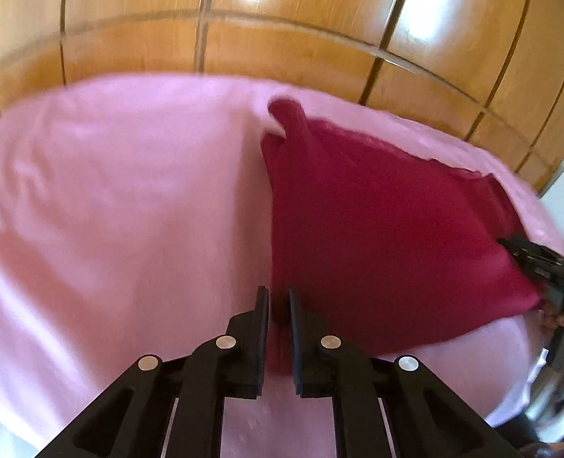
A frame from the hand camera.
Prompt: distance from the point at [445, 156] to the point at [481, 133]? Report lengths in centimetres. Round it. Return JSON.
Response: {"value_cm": 34}

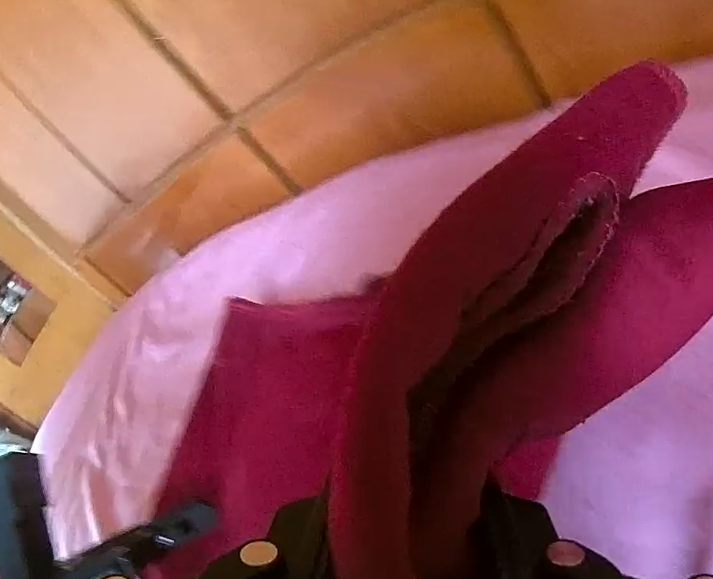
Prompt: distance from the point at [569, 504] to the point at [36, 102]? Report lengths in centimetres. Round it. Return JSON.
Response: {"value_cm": 95}

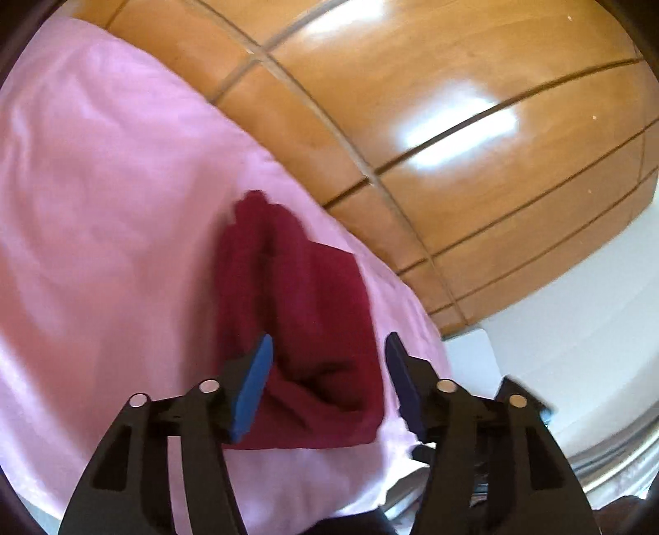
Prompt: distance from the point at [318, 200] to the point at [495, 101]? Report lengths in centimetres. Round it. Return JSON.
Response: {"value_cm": 50}

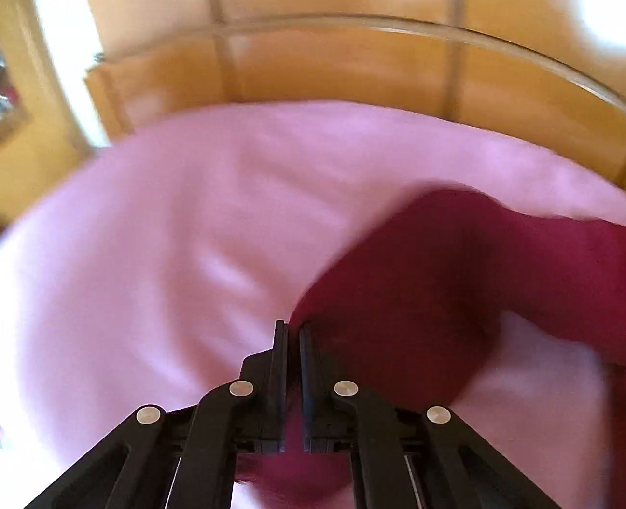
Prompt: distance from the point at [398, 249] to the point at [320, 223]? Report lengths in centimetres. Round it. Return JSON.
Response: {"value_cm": 9}

